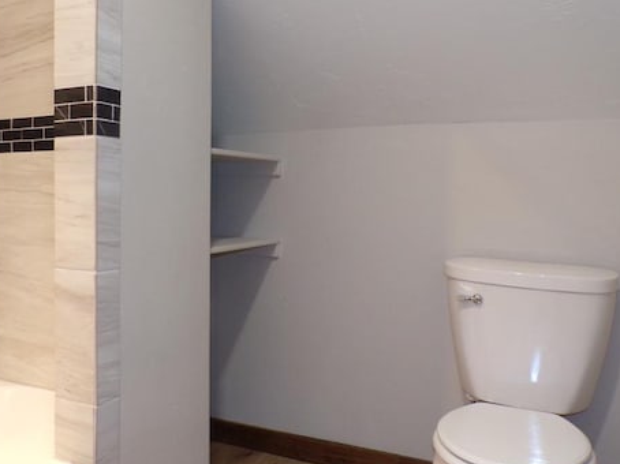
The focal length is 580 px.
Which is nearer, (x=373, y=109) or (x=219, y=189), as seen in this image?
(x=373, y=109)

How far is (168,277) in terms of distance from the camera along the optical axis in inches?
62.4

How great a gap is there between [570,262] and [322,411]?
3.56 feet

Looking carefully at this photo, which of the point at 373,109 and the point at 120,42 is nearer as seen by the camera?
the point at 120,42

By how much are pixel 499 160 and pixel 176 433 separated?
1354 mm

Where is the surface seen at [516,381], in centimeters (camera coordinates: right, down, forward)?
(61, 44, 178)

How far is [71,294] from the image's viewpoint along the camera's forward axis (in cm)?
136

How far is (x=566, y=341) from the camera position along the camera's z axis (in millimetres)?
1731

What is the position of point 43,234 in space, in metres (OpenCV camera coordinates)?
(-0.84, 0.01, 1.80)

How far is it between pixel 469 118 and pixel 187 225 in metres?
1.04

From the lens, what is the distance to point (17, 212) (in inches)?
72.7

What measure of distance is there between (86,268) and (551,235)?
1454 mm

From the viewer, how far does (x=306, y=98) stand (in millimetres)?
2125

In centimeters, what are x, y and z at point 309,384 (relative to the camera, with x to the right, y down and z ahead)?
(0, 61, 237)

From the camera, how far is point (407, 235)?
2165 millimetres

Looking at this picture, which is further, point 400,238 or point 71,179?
point 400,238

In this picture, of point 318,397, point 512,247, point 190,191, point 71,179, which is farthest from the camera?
point 318,397

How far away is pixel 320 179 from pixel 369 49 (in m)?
0.59

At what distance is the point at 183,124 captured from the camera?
1.61 meters

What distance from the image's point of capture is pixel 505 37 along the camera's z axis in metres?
1.72

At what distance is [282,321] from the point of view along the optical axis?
7.87 ft

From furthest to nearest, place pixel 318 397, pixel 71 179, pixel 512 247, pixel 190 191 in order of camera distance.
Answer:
pixel 318 397 → pixel 512 247 → pixel 190 191 → pixel 71 179

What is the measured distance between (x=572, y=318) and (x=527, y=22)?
0.87 meters
